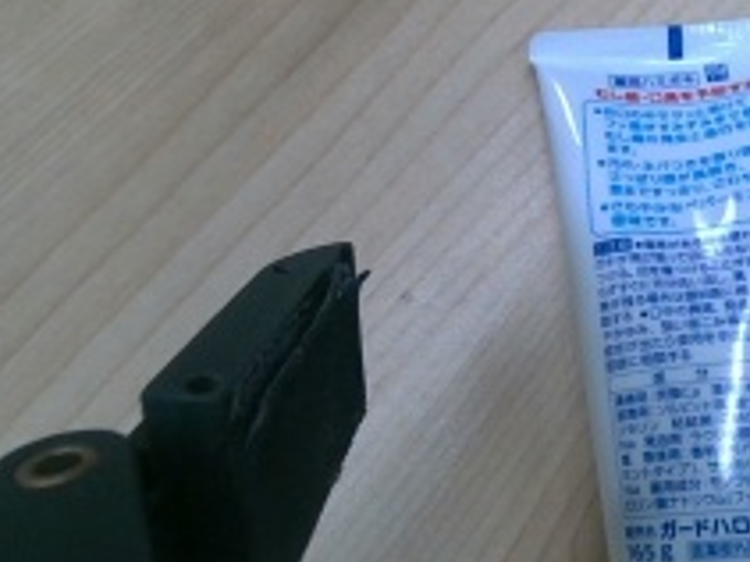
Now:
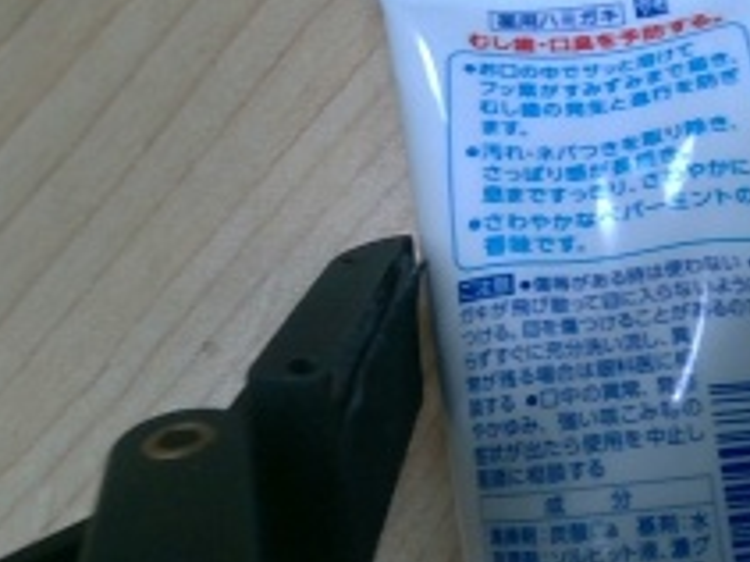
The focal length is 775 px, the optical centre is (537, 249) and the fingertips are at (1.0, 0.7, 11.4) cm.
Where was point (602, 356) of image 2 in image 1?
[688, 288]
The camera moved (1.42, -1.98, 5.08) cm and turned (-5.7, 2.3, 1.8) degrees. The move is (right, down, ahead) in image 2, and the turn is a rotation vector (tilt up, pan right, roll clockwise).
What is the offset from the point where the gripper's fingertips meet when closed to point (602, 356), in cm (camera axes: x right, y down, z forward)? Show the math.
Same point in image 1: (688, 288)
Lens distortion: small
Without the rotation = (688, 288) rotated by (5.7, -2.3, -1.8) degrees = (656, 207)
Shift in y = 207 - 356 = -149 px
Pixels from centre = 207 - 249 = -42 px
Depth = (focal length * move down - pixels from centre * move ahead) / shift = (775 * (-1.98) - (-42) * 5.08) / (-149) = (-1534.5 - (-213.36)) / (-149) = -1321.14 / (-149) = 8.9 cm
Right of the camera = (x - centre x) * depth / focal length = (602 - 537) * 8.9 / 775 = 0.7 cm
Down from the camera = (y - centre y) * depth / focal length = (356 - 249) * 8.9 / 775 = 1.2 cm
Offset = (right, down, depth) - fingertips = (0.7, 1.2, 8.9) - (1.0, 0.7, 11.4) = (-0.3, 0.5, -2.5) cm
Between the fingers? maybe
